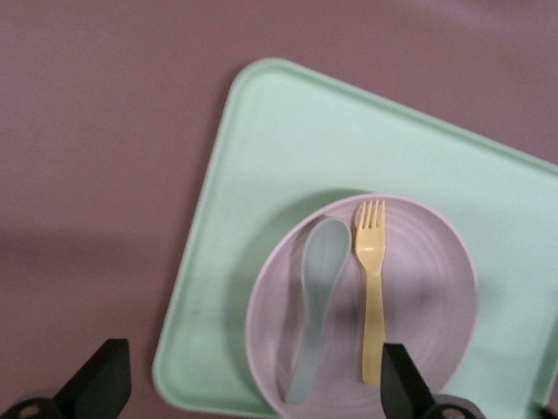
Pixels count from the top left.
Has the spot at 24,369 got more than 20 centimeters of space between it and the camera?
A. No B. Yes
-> B.
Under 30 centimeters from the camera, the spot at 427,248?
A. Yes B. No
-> B.
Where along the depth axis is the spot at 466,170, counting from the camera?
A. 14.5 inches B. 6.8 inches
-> A.
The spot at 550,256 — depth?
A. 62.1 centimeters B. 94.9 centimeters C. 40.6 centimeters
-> C.
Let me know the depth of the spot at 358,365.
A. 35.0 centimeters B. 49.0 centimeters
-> A.
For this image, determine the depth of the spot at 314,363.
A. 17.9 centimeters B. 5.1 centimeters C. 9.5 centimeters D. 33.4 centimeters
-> D.
